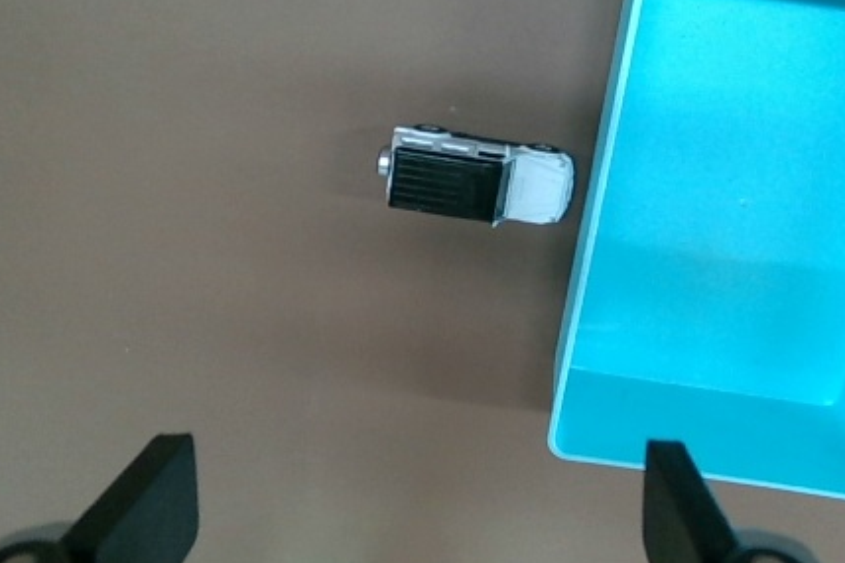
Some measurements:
Q: How much approach distance remains between the fingertips and the turquoise bin at pixel (820, 148)?
A: 368 millimetres
Q: which direction should the robot hand go, and how much, to face the turquoise bin at pixel (820, 148) straight on
A: Right by 252 millimetres, up by 40 millimetres
